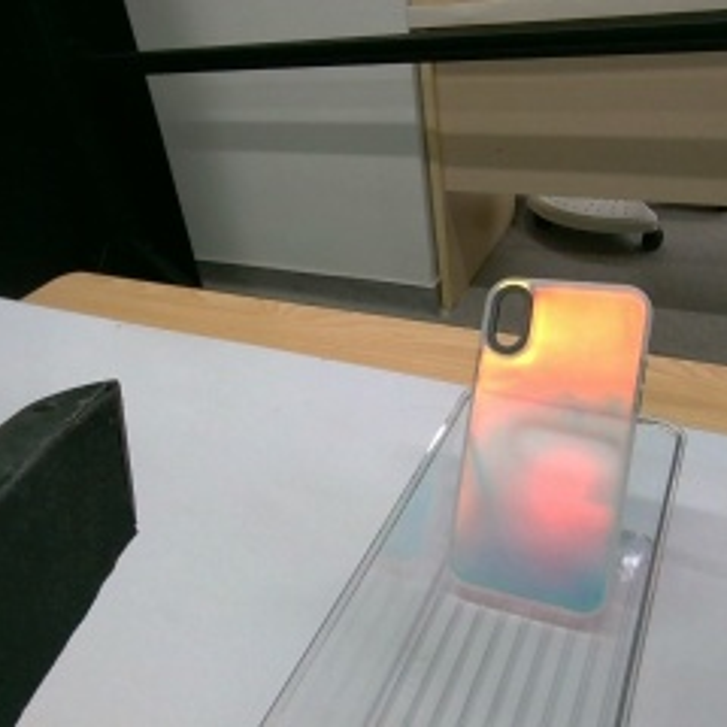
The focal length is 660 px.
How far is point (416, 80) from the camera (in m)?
1.376
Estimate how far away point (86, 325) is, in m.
0.583
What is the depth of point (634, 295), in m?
0.284
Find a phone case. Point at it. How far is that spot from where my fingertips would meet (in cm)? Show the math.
Where the fingertips would meet: at (425, 400), depth ≈ 11.2 cm
Phone case: at (561, 371), depth ≈ 29.2 cm
Ahead = object depth - fingertip depth = 29.2 - 11.2 = 18.0 cm
Right of the fingertips ≈ 7.5 cm
Down from the fingertips ≈ -0.2 cm
Distance = √(ahead² + right² + down²) = √(18.0² + 7.5² + (-0.2)²) = 19.5 cm
